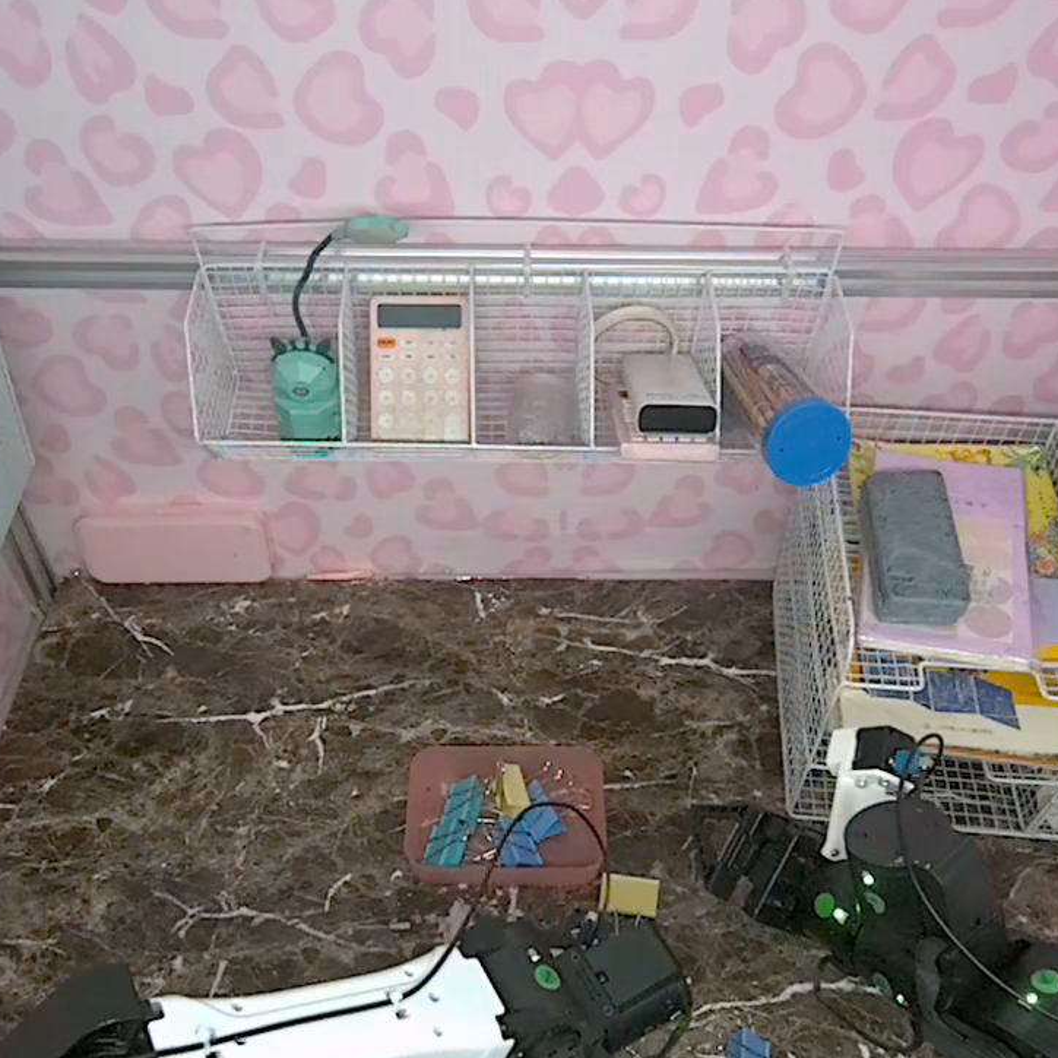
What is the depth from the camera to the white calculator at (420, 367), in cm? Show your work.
Edges: (420, 292), (420, 442)
Physical size: about 13.1 cm
Size in pixels = 442 - 292 = 150 px
Focal length: about 1090 px
Distance = focal length * physical size / size in pixels = 1090 * 13.1 / 150 = 95.2 cm
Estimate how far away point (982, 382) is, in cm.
108.0
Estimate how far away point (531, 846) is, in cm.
100.4
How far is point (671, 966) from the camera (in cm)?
64.1
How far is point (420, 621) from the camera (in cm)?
120.2
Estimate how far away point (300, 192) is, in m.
0.94
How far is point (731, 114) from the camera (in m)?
0.89
